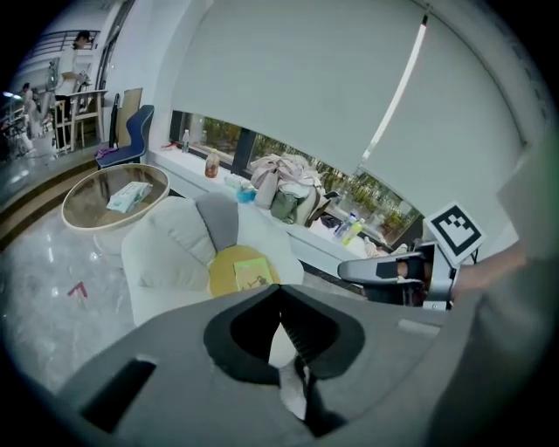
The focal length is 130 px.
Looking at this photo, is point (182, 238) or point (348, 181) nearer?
point (182, 238)

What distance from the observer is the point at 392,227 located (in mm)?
1044

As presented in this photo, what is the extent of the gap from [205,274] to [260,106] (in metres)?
1.054

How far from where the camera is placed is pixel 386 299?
0.404ft

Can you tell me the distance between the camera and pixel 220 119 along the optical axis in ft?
2.645

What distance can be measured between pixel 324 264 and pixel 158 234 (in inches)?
40.48

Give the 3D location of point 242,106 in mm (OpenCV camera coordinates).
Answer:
(-261, -800, 735)

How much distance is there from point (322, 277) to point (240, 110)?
4.743 feet

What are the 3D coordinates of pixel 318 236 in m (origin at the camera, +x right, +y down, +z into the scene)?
(0.255, 0.099, 0.851)

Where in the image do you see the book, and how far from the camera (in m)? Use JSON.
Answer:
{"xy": [253, 271], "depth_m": 0.598}

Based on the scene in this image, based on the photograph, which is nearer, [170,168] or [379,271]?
[379,271]

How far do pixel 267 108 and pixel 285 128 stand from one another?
0.185 m

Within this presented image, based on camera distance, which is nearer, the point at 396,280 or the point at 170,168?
the point at 396,280

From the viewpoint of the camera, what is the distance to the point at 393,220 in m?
1.012

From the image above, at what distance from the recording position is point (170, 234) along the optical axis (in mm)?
440

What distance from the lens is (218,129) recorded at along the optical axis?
109.3 cm

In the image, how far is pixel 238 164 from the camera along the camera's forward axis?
1009 millimetres

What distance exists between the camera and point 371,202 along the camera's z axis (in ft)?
3.358
